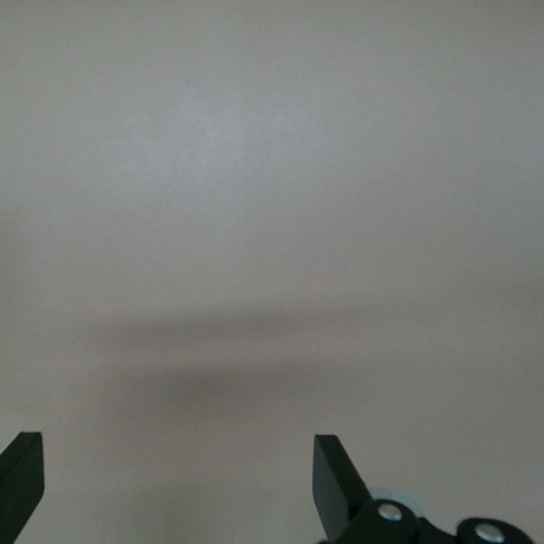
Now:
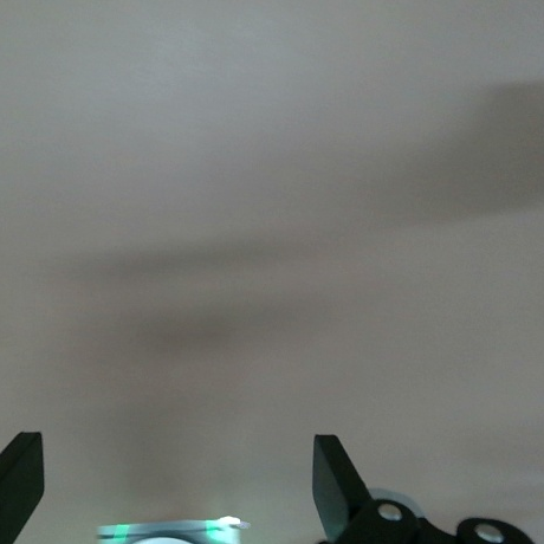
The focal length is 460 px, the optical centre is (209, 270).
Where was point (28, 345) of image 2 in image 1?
[62, 416]
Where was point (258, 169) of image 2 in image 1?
[297, 250]
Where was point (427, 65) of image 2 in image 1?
[461, 156]
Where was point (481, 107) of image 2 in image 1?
[517, 195]
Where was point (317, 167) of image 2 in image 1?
[355, 249]
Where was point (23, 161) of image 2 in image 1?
[73, 236]
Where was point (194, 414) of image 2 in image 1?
[226, 497]
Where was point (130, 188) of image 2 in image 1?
[173, 265]
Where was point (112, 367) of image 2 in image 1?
[145, 442]
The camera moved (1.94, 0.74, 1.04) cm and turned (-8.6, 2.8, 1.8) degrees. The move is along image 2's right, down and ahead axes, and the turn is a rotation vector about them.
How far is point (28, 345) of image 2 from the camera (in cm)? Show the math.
In image 1: (62, 416)
Lens distortion: small
Corrected for the turn = (62, 416) rotated by (8.6, -2.8, -1.8) degrees = (46, 349)
Shift in x = 46 - 28 = 18 px
Pixels from centre = 46 - 209 = -163 px
Depth = (focal length * move right - pixels from centre * move ahead) / shift = (460 * 1.94 - (-163) * 1.04) / 18 = (892.4 - (-169.52)) / 18 = 1061.92 / 18 = 59.0 cm
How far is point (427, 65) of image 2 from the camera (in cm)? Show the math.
In image 1: (461, 156)
Lens distortion: small
Corrected for the turn = (461, 156) rotated by (8.6, -2.8, -1.8) degrees = (440, 75)
Shift in x = 440 - 427 = 13 px
Pixels from centre = 440 - 209 = 231 px
Depth = (focal length * move right - pixels from centre * move ahead) / shift = (460 * 1.94 - 231 * 1.04) / 13 = (892.4 - 240.24) / 13 = 652.16 / 13 = 50.2 cm
